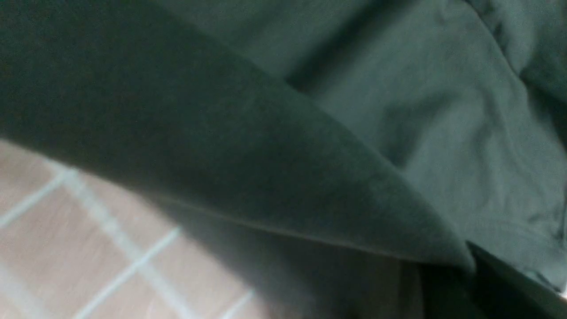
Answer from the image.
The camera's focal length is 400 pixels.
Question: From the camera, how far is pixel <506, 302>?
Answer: about 8.1 cm

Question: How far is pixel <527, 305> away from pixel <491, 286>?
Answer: about 1.2 cm

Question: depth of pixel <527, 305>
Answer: about 7.5 cm

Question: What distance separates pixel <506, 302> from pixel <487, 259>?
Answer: about 1.4 cm

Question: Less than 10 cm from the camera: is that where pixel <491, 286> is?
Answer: yep

